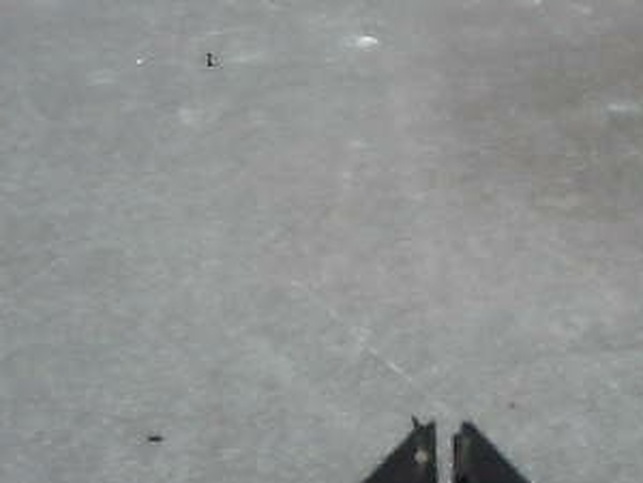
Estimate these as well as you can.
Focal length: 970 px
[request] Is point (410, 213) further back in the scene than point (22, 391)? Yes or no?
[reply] yes
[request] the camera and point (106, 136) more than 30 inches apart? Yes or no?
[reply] no
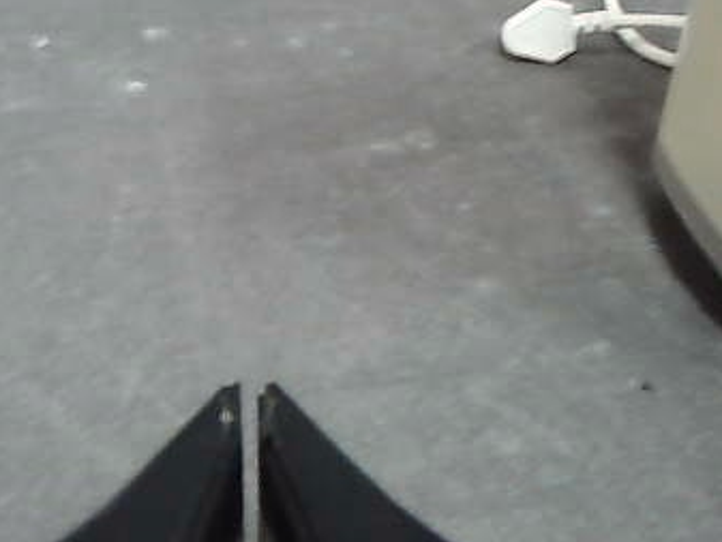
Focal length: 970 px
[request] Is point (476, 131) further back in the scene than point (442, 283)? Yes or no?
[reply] yes
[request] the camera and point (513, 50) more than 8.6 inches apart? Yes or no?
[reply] yes
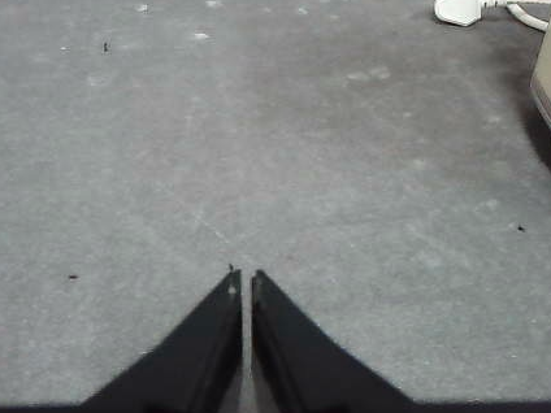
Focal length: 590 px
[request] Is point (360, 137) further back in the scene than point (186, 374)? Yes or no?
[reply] yes
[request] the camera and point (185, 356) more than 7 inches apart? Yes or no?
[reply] no
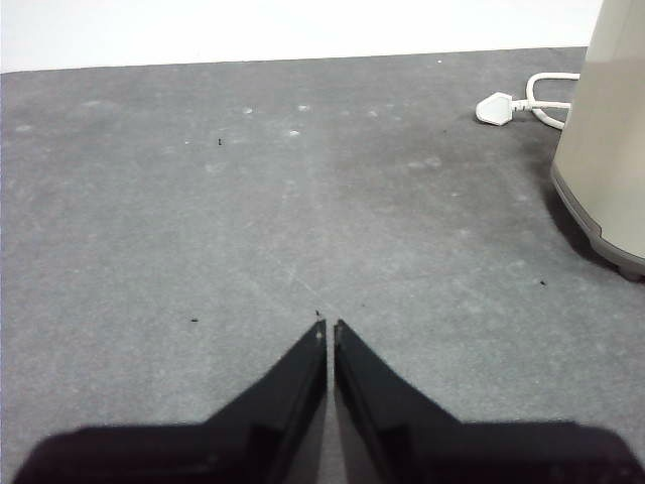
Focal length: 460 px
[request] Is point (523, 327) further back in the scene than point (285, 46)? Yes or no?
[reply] no
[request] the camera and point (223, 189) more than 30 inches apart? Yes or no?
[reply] no
